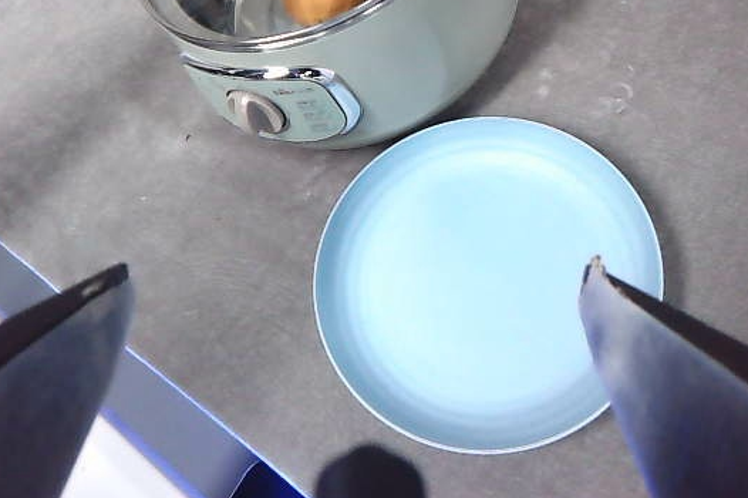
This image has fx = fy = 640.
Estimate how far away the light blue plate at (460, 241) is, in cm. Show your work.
Actual size: about 19.9 cm
Edges: (406, 432), (559, 131)
Size in pixels = sqrt((559 - 406)^2 + (432 - 131)^2) = 338 px
Distance = focal length * actual size / size in pixels = 640 * 19.9 / 338 = 37.7 cm
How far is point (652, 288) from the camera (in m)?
0.343
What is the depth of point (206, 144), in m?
0.520
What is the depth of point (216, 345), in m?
0.433
